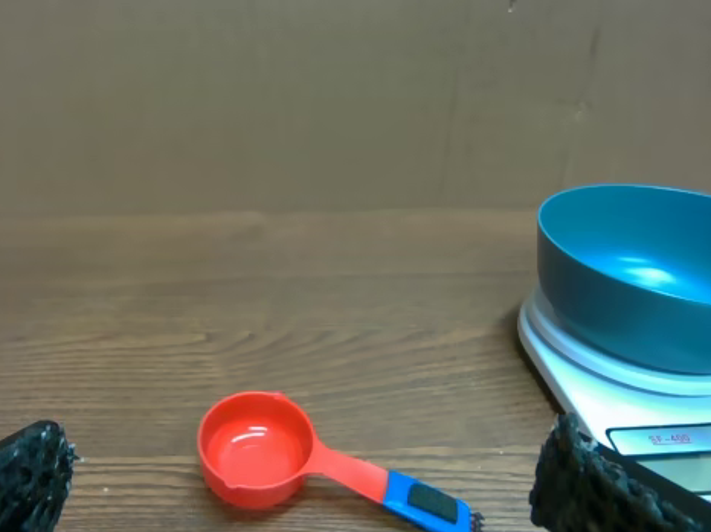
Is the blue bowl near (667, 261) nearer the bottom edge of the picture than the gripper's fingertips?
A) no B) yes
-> A
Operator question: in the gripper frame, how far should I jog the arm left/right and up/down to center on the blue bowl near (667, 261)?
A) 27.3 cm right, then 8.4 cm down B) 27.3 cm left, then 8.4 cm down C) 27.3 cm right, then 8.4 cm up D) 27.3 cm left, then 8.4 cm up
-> A
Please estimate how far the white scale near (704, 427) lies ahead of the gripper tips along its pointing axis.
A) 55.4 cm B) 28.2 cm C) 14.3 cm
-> C
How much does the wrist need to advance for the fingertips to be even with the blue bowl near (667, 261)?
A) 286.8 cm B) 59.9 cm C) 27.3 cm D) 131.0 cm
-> C
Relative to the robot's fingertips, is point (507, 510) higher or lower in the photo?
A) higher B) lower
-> B
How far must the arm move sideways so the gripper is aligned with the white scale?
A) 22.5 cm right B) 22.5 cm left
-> A
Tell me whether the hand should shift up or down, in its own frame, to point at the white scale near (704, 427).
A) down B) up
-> A
